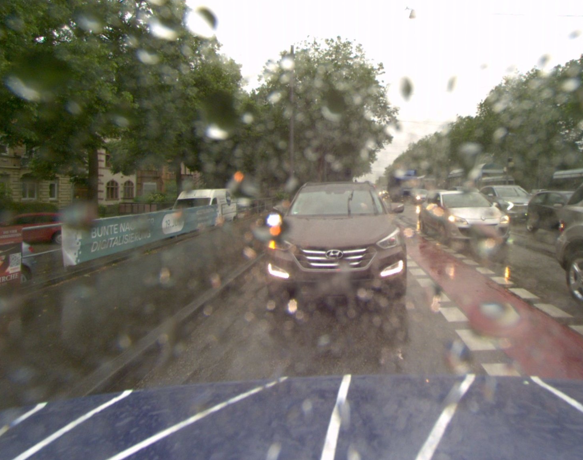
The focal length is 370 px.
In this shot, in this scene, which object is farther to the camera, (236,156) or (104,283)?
(236,156)

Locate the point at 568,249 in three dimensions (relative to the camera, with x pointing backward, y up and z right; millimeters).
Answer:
(-4303, -281, 3608)

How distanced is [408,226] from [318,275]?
11566mm

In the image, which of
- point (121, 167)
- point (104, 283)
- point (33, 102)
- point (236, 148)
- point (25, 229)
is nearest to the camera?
point (104, 283)

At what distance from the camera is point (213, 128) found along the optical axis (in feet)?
95.5

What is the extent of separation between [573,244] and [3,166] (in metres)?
37.9

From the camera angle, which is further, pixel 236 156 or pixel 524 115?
pixel 524 115

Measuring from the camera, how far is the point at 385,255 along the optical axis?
459 centimetres

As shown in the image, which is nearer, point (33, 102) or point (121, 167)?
point (33, 102)

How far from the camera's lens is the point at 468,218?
8.90 meters

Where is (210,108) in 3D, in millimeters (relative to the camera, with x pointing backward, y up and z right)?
(-29960, 9779, -6242)

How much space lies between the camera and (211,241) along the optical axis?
37.5ft

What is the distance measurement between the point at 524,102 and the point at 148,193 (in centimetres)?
5244

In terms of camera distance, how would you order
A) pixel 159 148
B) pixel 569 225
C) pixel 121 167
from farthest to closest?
pixel 121 167 > pixel 159 148 > pixel 569 225

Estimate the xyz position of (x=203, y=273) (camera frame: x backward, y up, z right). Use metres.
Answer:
(-7.41, -0.79, -1.58)

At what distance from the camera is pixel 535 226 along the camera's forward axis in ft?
35.3

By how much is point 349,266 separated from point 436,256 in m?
4.96

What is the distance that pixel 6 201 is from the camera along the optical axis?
2337cm

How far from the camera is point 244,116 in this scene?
3322 centimetres

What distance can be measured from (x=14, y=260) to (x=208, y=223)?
7414 millimetres

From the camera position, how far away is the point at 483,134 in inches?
2226

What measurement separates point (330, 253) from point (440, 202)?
7467 mm

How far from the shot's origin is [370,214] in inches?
254
